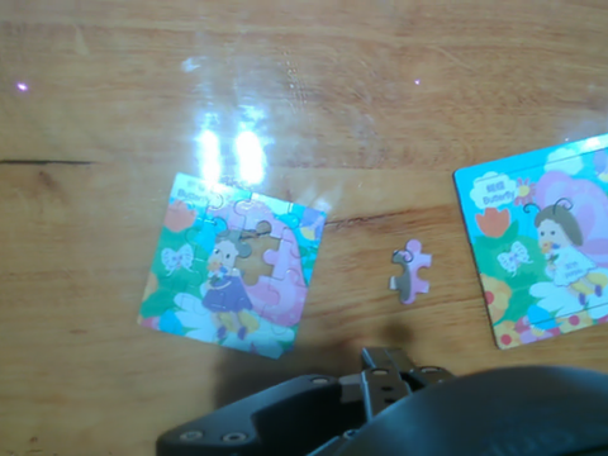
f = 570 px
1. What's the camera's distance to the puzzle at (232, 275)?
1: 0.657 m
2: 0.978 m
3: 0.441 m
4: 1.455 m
3: 0.441 m
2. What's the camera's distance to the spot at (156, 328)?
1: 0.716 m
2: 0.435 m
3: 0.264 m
2: 0.435 m
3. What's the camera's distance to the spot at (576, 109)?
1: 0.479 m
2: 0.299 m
1: 0.479 m
